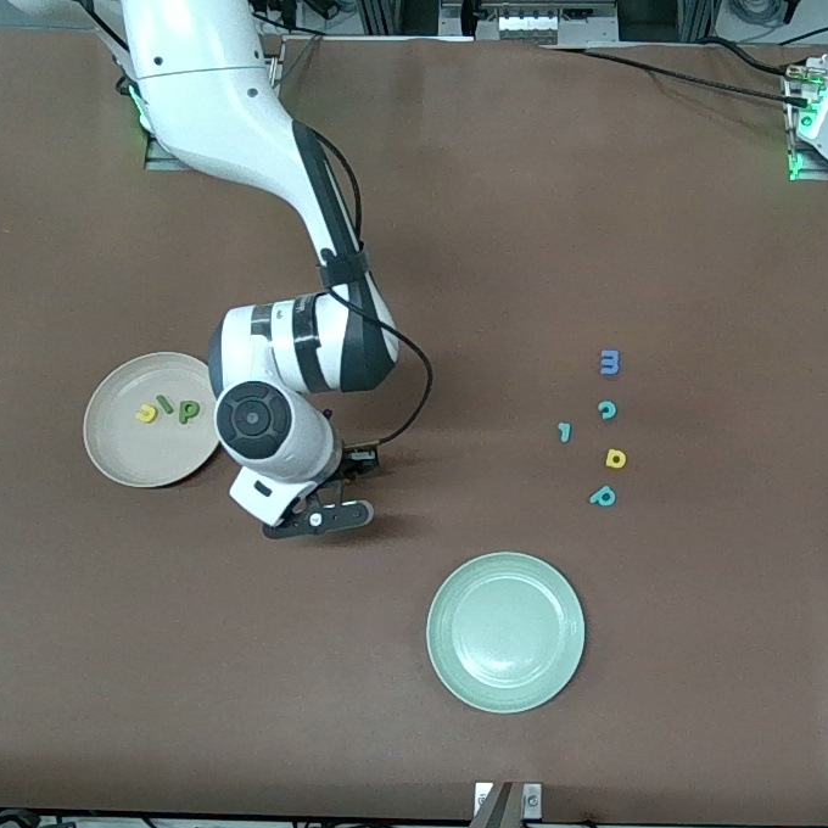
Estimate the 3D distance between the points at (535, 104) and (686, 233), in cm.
33.3
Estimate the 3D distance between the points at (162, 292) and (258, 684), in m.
0.600
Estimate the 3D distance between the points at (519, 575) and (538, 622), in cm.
6.6
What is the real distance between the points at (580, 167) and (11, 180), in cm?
90.2
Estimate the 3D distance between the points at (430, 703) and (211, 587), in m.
0.328
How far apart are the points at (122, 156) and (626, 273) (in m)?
0.824
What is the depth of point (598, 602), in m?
1.042
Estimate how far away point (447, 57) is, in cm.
132.0
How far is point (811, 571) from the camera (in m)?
1.053
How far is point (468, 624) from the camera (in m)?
1.029
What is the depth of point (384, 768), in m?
0.978
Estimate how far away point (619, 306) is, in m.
1.185
